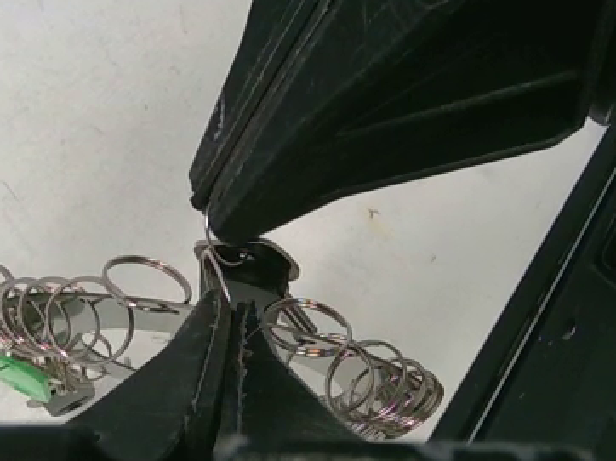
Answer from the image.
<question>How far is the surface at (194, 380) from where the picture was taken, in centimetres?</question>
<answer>around 9.4 cm</answer>
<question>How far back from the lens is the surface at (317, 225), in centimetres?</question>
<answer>around 43.8 cm</answer>
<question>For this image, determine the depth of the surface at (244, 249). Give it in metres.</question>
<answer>around 0.158 m</answer>
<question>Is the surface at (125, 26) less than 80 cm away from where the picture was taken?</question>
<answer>yep</answer>
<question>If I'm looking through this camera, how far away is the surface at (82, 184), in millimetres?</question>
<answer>around 405 mm</answer>
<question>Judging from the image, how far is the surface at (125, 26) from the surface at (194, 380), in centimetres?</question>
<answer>around 41.8 cm</answer>
